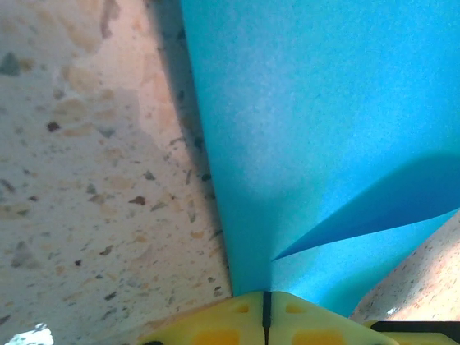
Question: The paper plane seen at (x=328, y=108), left or right of the fingertips, and how much?
Answer: right 1.4 centimeters

Question: From this vantage point, how far off is the paper plane seen at (x=328, y=108)?
A. 5.4 centimeters
B. 10.7 centimeters
C. 3.8 centimeters
D. 7.6 centimeters
Answer: D.

